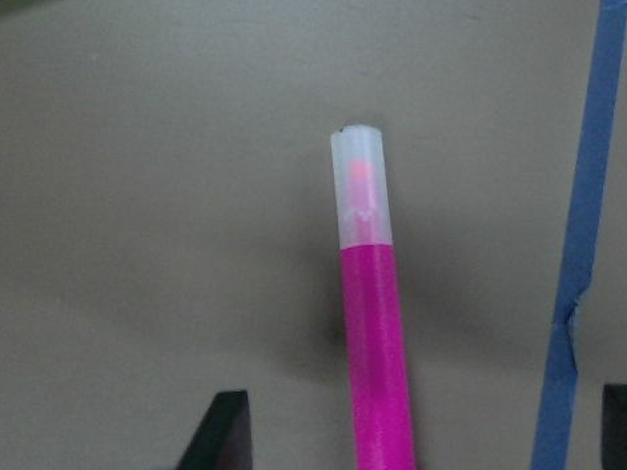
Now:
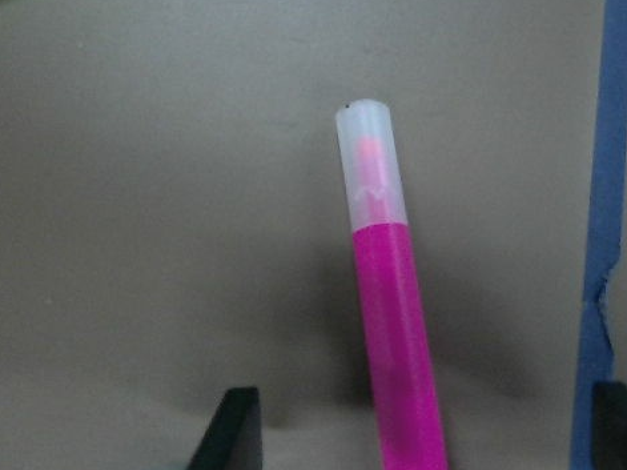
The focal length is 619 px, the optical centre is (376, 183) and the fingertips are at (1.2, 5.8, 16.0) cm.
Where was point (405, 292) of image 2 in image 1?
[385, 309]
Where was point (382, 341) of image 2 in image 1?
[362, 352]
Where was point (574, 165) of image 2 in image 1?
[554, 193]
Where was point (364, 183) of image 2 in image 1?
[353, 204]
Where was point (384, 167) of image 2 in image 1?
[373, 190]
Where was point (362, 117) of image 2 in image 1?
[355, 142]
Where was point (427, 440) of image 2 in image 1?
[398, 441]
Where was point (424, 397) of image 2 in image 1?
[397, 407]
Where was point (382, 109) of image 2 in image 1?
[375, 135]
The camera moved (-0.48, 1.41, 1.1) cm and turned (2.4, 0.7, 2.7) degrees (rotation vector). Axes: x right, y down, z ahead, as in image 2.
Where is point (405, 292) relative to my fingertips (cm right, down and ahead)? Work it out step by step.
In image 1: (385, 309)
Lens distortion: small
Without the rotation = (385, 309) rotated by (-2.4, -0.7, -2.7) degrees = (384, 336)
Parallax in y = 336 - 292 = 44 px
Pixels from centre = 336 - 183 = 153 px
Depth = (focal length × move down - pixels from centre × move ahead) / parallax = (619 × 1.41 - 153 × 1.1) / 44 = (872.79 - 168.3) / 44 = 704.49 / 44 = 16.0 cm
Right of the camera = (x - centre x) × depth / focal length = (405 - 376) × 16.0 / 619 = 0.7 cm
Down from the camera = (y - centre y) × depth / focal length = (292 - 183) × 16.0 / 619 = 2.8 cm
From the fingertips = (right, down, depth) - fingertips = (0.7, 2.8, 16.0) - (1.2, 5.8, 16.0) = (-0.5, -3.0, 0.0) cm
Would the fingertips close on that exact spot? no
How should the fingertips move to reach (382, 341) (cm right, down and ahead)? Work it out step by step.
In image 1: (362, 352)
Lens distortion: small
Without the rotation = (362, 352) rotated by (-2.4, -0.7, -2.7) degrees = (363, 381)
Parallax in y = 381 - 341 = 40 px
Pixels from centre = 381 - 183 = 198 px
Depth = (focal length × move down - pixels from centre × move ahead) / parallax = (619 × 1.41 - 198 × 1.1) / 40 = (872.79 - 217.8) / 40 = 654.99 / 40 = 16.4 cm
Right of the camera = (x - centre x) × depth / focal length = (382 - 376) × 16.4 / 619 = 0.2 cm
Down from the camera = (y - centre y) × depth / focal length = (341 - 183) × 16.4 / 619 = 4.2 cm
From the fingertips = (right, down, depth) - fingertips = (0.2, 4.2, 16.4) - (1.2, 5.8, 16.0) = (-1.0, -1.6, 0.4) cm
Would the fingertips close on that exact spot? maybe
